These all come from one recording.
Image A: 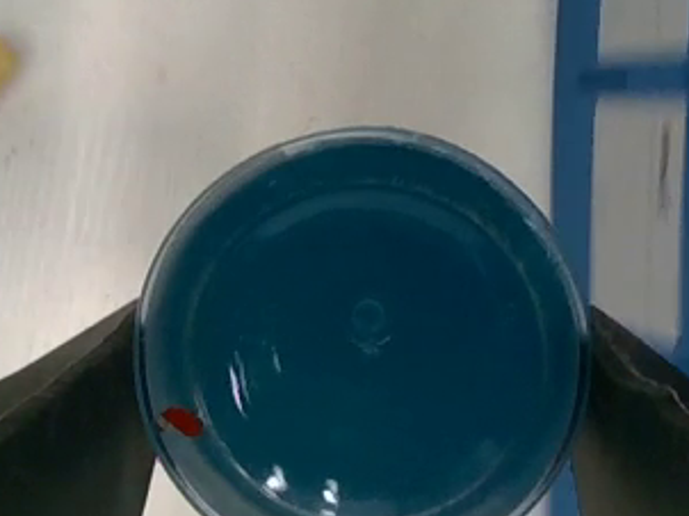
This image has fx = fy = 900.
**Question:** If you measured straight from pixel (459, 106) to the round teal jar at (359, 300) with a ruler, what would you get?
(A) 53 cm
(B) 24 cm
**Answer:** B

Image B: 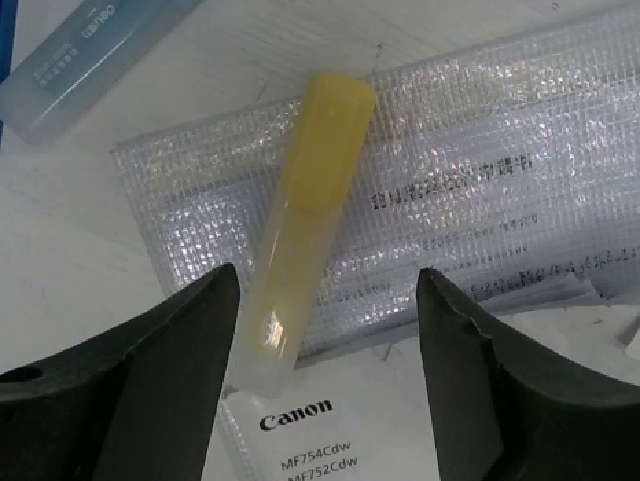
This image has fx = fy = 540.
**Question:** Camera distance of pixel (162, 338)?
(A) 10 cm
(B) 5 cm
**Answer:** A

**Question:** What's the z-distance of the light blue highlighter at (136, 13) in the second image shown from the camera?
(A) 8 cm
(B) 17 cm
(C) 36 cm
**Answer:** B

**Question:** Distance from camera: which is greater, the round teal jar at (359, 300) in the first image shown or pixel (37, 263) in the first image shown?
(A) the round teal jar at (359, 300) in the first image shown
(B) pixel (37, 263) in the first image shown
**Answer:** B

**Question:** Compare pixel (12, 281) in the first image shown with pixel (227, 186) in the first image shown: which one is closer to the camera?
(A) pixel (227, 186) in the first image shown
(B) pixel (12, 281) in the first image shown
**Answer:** A

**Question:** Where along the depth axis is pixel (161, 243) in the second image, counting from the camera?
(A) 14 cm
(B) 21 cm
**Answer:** B

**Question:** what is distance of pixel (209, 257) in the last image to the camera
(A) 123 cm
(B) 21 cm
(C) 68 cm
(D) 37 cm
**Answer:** B

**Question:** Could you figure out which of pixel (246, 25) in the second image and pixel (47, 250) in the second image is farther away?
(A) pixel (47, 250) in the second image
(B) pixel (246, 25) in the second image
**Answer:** A

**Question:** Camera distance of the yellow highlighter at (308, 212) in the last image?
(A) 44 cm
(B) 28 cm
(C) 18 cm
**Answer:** C

